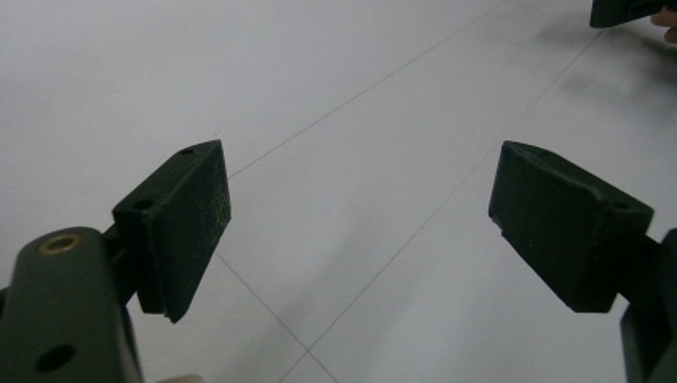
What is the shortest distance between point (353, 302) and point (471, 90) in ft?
0.617

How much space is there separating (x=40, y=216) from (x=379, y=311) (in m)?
0.162

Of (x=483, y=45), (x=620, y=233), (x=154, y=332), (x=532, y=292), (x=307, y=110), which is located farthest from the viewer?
(x=483, y=45)

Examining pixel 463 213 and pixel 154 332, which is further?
pixel 463 213

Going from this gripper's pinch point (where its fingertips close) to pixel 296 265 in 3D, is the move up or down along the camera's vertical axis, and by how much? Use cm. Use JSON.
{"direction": "down", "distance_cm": 3.9}

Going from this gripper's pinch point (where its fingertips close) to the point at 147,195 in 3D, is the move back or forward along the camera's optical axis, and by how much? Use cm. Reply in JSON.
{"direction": "back", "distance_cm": 3.4}

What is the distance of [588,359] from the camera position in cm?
14.7

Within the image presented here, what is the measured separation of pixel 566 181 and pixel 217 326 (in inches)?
5.16

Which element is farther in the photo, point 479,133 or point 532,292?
point 479,133

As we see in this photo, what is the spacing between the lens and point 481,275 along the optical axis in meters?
0.166

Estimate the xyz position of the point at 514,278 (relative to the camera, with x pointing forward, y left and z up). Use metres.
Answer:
(0.167, -0.086, -0.042)

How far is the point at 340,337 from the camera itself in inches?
5.61

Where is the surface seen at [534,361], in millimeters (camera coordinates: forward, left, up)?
(144, -82, -71)

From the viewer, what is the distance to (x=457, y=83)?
26.2 cm

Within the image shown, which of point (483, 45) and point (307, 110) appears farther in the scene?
point (483, 45)

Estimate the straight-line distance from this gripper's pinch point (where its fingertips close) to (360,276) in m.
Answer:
0.068

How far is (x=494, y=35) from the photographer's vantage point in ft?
1.030

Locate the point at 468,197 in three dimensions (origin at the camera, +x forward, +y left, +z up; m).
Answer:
(0.195, -0.073, -0.003)

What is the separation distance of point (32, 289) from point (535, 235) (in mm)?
105

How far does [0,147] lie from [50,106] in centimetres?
3.6

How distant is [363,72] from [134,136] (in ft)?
0.518

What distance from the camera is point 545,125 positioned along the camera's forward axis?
0.796 feet

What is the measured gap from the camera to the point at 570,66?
29.6 centimetres

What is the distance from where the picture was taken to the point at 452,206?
0.190 meters

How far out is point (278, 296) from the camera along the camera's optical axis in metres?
0.150

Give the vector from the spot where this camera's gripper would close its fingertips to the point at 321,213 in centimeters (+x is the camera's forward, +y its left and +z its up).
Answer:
(7.1, 1.3, -1.6)

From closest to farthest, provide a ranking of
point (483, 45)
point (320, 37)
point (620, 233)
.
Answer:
1. point (620, 233)
2. point (320, 37)
3. point (483, 45)
